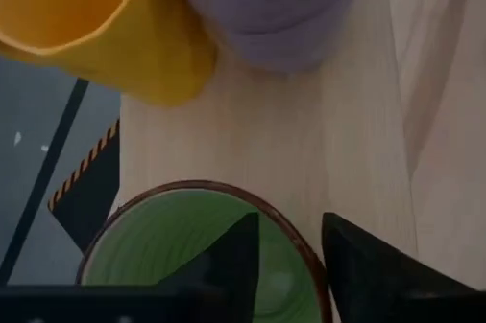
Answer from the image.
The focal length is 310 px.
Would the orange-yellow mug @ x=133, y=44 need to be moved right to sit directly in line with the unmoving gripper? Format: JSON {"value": true}
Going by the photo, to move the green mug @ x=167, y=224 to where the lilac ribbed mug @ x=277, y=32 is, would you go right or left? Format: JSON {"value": "right"}
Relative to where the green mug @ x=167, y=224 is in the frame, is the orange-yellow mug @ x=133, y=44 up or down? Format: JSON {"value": "up"}
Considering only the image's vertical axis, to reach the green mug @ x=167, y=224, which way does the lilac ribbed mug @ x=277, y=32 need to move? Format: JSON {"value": "down"}
